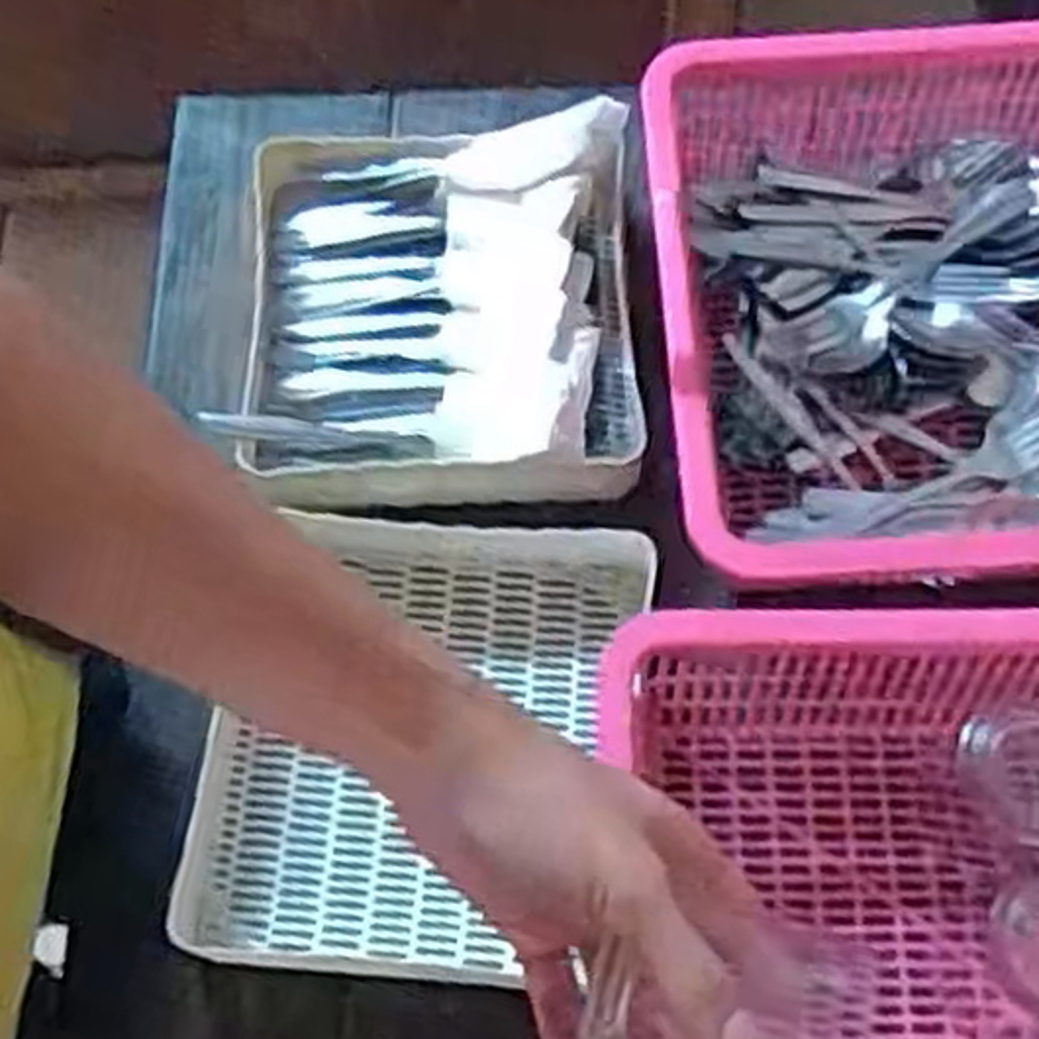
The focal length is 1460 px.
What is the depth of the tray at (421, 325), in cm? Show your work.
Edge pixels: (197, 416), (643, 413)
Real size ≈ 24.5 cm
Apparent size = √((643 − 197)² + (416 − 413)²) = 446 px
Depth = focal length × real size / apparent size = 1460 × 24.5 / 446 = 80.2 cm
